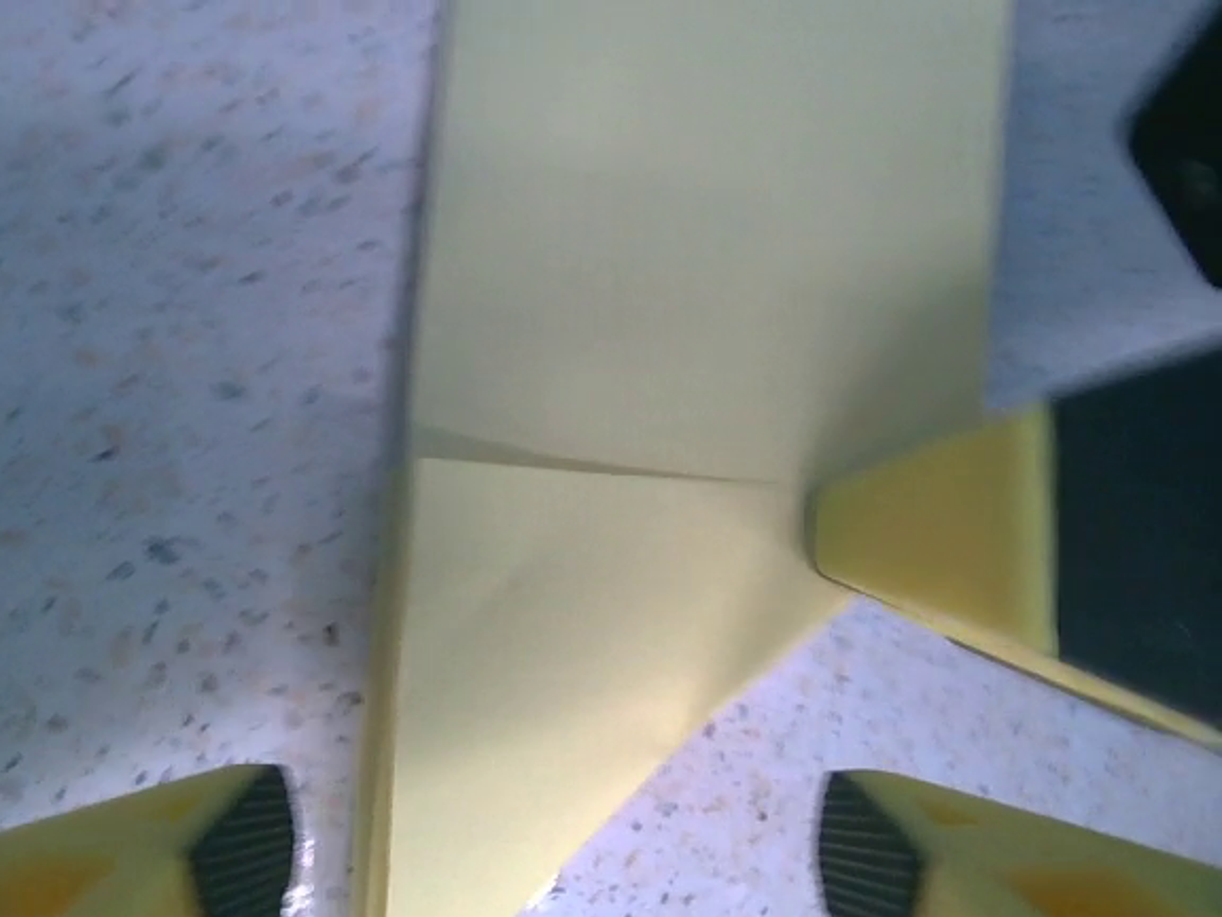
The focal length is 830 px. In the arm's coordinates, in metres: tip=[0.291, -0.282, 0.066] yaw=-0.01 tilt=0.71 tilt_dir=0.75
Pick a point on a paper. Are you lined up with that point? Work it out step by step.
Paper: pixel (705, 270)
Spot straight below the gripper: (394, 714)
Gap right in the image ≈ 0.059 m
Gap up in the image ≈ 0.080 m
Image right, in the arm's axes = (cos(yaw), sin(yaw)) = (cos(-0.01), sin(-0.01)) = (1.000, -0.010)
Image up, in the arm's axes = (-sin(yaw), cos(yaw)) = (0.010, 1.000)
Move = gap right * image right + gap up * image up = 0.059 * (1.000, -0.010) + 0.080 * (0.010, 1.000) = (0.060, 0.079) m
Goal = tip + move = (0.291, -0.282) + (0.060, 0.079) = (0.351, -0.203) m
Distance to move = sqrt(0.060^2 + 0.079^2) = 0.099 m
Lined up (within 0.02 m)? 0.099 >= 0.02, so no
